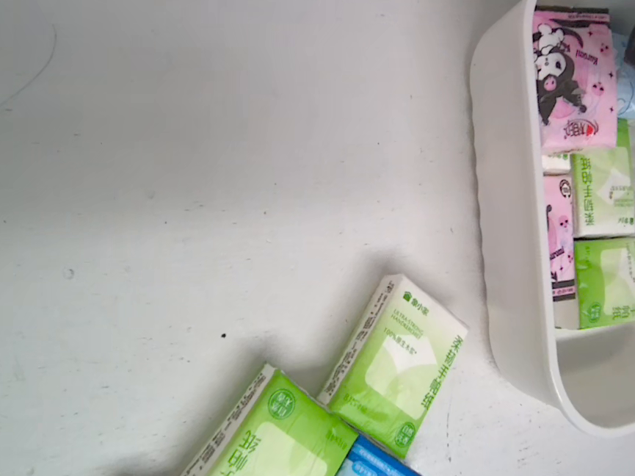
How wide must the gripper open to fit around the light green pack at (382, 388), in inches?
2.1in.
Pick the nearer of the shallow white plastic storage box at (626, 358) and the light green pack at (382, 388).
The light green pack.
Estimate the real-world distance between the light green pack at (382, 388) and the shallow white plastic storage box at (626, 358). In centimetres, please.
20.5cm.
